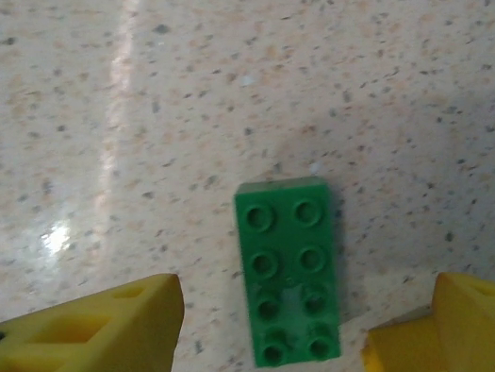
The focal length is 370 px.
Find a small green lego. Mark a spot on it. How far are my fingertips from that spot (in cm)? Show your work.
Where the fingertips would meet: at (306, 292), depth ≈ 9.3 cm
Small green lego: at (284, 216), depth ≈ 12.3 cm
Ahead = object depth - fingertip depth = 12.3 - 9.3 = 3.0 cm
Right of the fingertips ≈ -0.7 cm
Down from the fingertips ≈ -1.4 cm
Total distance = √(ahead² + right² + down²) = √(3.0² + (-0.7)² + (-1.4)²) = 3.4 cm
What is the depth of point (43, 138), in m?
0.134
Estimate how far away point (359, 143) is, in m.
0.142
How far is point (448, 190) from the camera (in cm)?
14.6
